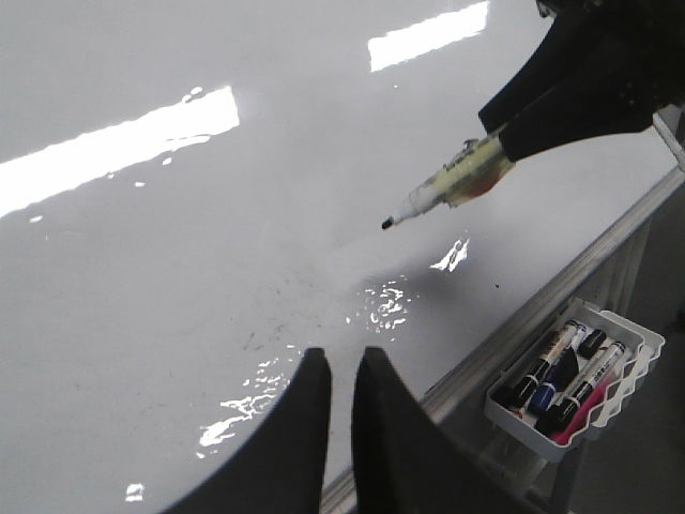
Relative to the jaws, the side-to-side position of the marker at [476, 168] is three inches right.
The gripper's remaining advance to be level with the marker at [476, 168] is seven inches.
